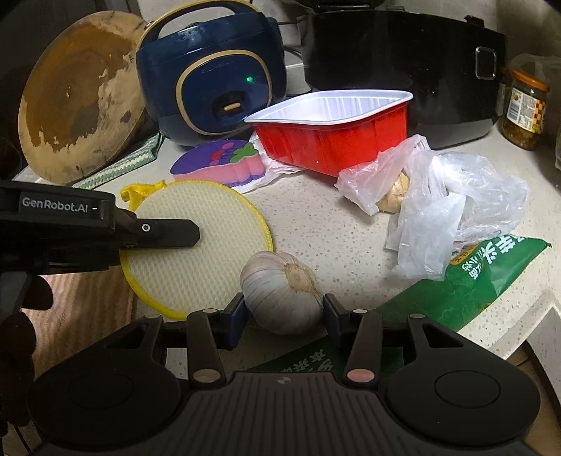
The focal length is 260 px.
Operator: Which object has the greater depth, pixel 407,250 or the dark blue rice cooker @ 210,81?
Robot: dark blue rice cooker @ 210,81
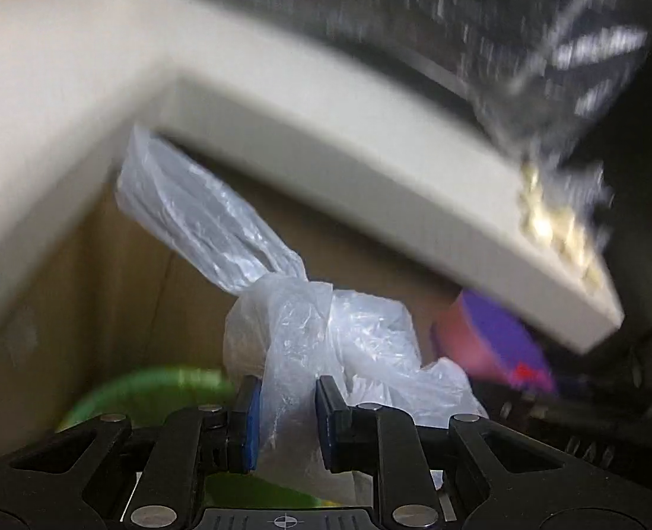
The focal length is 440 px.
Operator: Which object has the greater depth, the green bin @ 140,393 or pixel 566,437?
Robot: green bin @ 140,393
